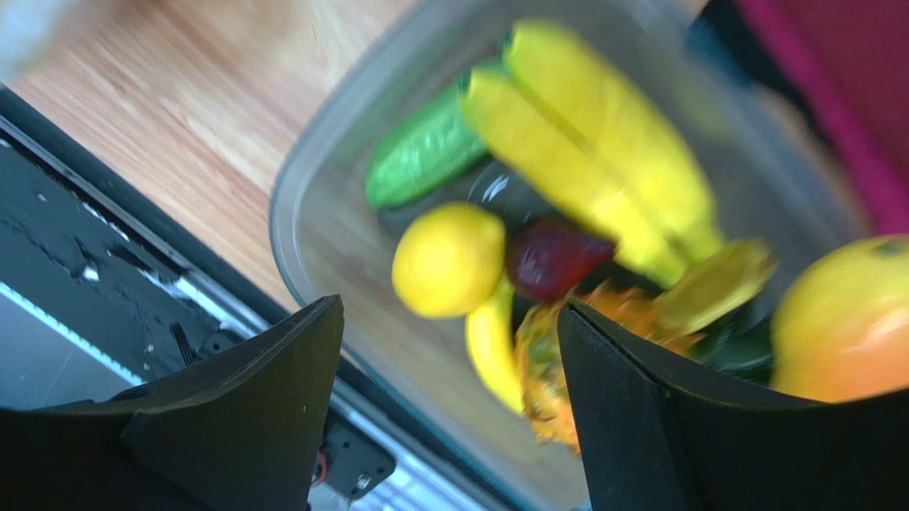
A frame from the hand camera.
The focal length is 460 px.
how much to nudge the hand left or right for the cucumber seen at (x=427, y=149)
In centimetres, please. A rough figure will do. Best guess: 1 cm to the left.
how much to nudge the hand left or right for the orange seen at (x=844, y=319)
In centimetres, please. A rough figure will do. Best guess: 16 cm to the right.
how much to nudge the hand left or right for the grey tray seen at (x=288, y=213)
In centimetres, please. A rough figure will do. Best guess: 9 cm to the left.
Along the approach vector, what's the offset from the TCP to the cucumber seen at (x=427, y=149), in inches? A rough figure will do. About 5 in, forward only.
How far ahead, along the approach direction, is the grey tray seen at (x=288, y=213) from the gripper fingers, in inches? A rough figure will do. 4 in.
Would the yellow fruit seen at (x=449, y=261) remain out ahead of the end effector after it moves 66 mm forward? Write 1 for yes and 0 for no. 1
